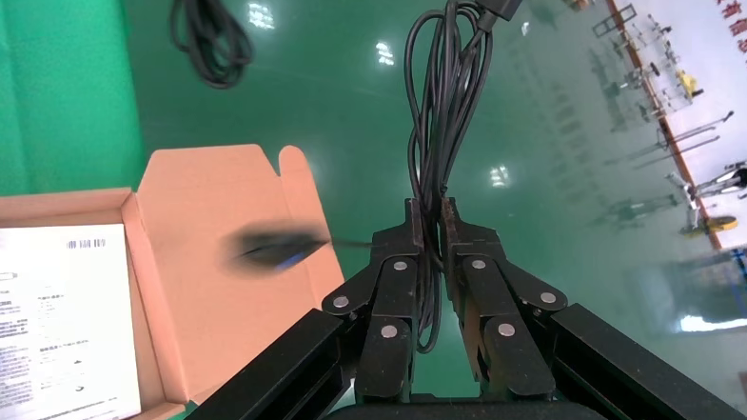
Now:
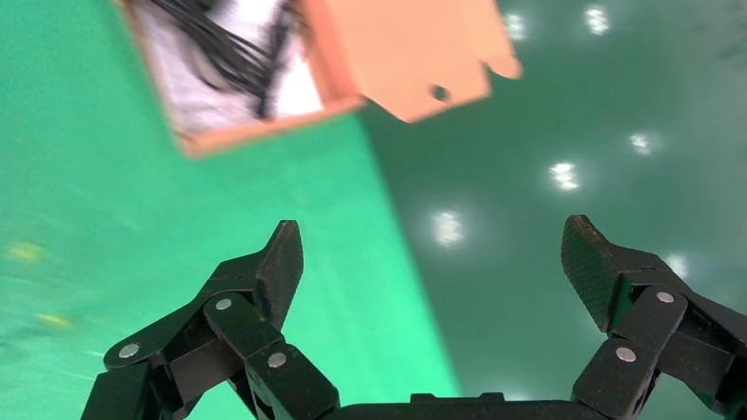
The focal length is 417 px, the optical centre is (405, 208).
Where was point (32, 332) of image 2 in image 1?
out of view
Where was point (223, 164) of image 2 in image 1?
out of view
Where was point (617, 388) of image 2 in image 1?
on the gripper
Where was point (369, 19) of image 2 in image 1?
[209, 310]
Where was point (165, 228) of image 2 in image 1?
out of view
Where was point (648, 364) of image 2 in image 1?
on the gripper
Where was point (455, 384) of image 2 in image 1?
out of view
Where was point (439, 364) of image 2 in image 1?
out of view
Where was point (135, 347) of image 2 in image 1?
on the gripper
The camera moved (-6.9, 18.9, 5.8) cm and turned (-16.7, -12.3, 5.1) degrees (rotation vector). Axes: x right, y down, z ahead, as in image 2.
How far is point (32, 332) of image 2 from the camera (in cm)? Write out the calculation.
Match in image 1: out of view, so can't triangulate
Depth by eye ~ 30.9 cm
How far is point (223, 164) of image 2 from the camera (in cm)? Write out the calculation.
Match in image 1: out of view, so can't triangulate
Depth by eye ~ 40.0 cm
